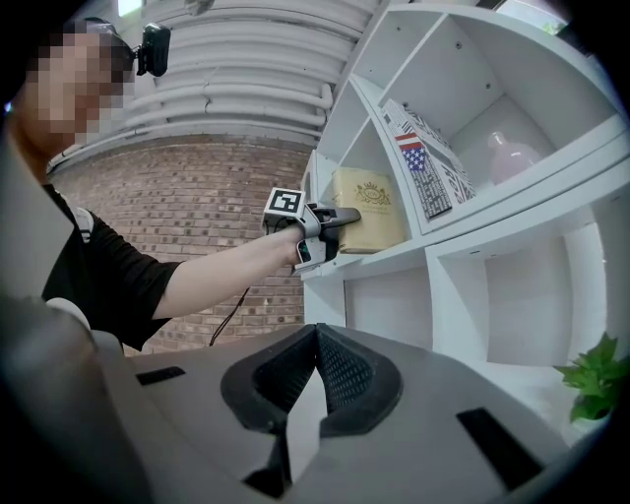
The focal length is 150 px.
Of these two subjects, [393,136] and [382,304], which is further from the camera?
[382,304]

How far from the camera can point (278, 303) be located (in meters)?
0.859

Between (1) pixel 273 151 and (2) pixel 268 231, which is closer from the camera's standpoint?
(2) pixel 268 231

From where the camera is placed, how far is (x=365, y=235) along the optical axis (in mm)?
307

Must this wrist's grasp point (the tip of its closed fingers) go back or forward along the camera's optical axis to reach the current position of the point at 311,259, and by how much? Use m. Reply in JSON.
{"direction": "forward", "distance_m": 0.144}

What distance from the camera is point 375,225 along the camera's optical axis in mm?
318

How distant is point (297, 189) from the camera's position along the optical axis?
3.581 ft

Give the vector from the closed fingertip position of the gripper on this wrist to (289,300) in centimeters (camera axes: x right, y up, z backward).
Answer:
(-15.1, -24.4, -77.8)

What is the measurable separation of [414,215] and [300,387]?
0.762 ft

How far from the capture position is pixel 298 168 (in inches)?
45.28

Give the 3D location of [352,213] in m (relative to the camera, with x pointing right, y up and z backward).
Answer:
(0.076, 0.080, -0.291)

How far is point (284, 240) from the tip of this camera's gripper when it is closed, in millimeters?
175

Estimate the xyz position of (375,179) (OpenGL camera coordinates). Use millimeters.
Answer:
(157, 191, -352)

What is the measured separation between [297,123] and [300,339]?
5.023 ft

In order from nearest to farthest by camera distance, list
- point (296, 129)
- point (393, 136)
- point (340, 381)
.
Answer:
point (340, 381) < point (393, 136) < point (296, 129)

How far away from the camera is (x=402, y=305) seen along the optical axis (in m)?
0.519

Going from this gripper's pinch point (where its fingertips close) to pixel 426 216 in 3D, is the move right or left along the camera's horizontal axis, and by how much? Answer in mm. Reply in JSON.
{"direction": "right", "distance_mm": 148}

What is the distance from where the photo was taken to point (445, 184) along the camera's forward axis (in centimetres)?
13.9

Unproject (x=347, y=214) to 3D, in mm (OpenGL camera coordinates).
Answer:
(64, 76, -287)

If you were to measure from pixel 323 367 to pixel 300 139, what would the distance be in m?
1.660

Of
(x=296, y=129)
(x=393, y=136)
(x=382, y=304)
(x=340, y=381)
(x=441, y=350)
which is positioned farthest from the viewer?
(x=296, y=129)

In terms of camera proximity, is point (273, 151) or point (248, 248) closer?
point (248, 248)

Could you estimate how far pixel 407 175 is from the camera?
0.189 m

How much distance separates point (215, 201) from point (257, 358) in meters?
1.124

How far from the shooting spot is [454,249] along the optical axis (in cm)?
13.0

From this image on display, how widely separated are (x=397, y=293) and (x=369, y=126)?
22.74 inches

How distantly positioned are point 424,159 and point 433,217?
8.0 cm
